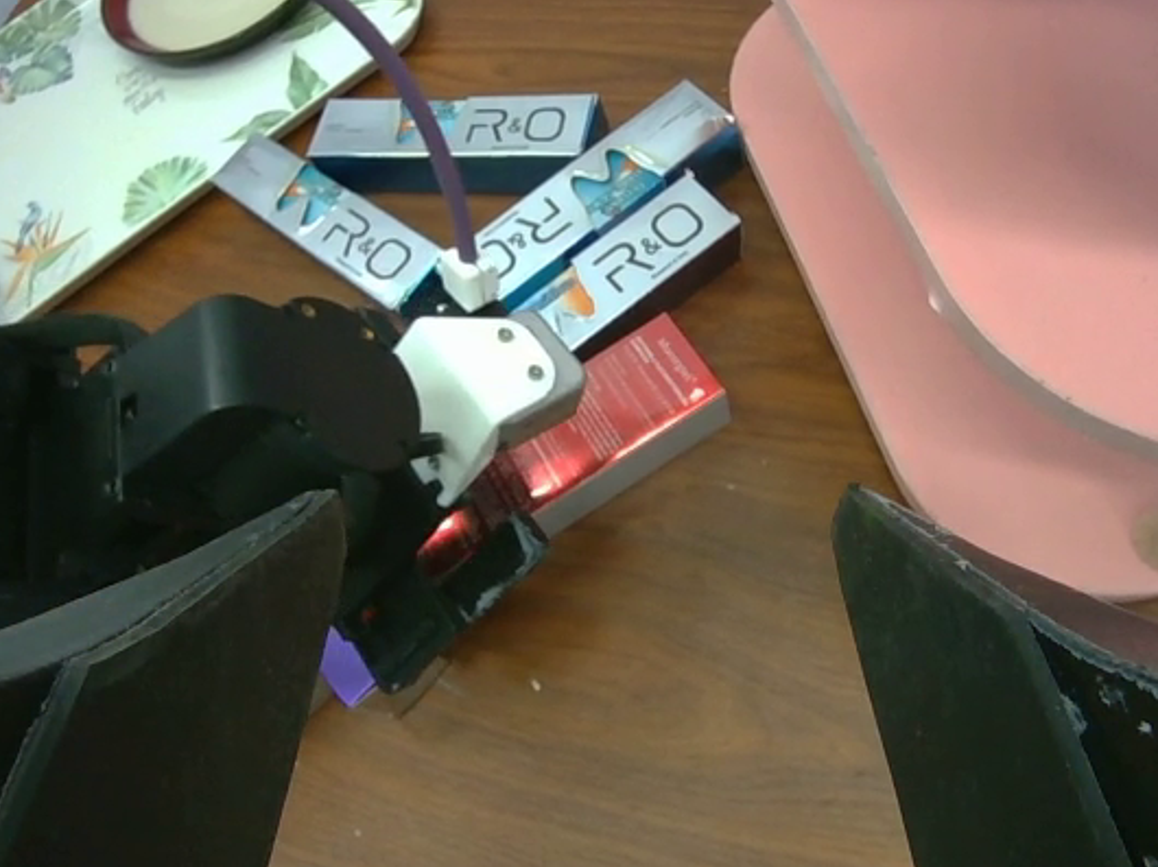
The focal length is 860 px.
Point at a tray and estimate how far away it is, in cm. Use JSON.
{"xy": [55, 147], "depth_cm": 66.2}
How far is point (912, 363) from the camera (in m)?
0.419
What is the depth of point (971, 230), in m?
0.257
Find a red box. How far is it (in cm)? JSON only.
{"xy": [652, 400], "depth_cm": 42.8}
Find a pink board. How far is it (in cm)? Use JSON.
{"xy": [982, 459], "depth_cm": 39.4}
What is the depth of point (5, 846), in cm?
6.6
